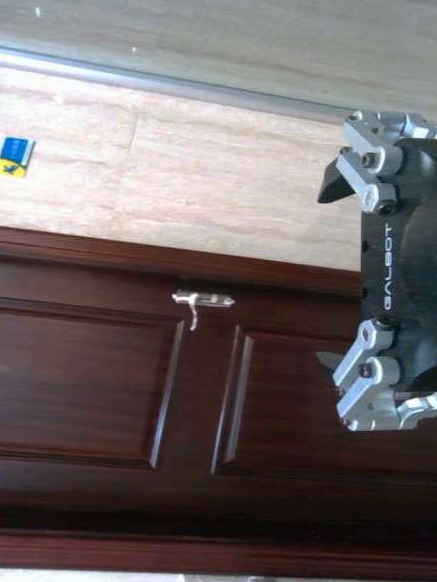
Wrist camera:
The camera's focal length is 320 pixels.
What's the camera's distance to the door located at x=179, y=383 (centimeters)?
93.2 centimeters

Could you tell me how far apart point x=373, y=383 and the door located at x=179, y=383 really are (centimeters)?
85.2 centimeters

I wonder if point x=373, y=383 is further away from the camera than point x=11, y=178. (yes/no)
No

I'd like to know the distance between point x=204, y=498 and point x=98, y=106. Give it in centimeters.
119.4 centimeters

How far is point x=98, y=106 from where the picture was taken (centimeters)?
96.5 centimeters

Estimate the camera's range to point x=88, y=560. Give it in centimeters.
73.8 centimeters

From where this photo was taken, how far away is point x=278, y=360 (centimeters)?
96.4 centimeters

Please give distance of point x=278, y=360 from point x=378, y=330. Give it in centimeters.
87.0 centimeters

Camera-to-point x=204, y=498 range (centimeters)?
88.3 centimeters

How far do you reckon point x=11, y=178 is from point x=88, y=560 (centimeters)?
100.6 centimeters

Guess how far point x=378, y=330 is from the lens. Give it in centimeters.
12.2 centimeters

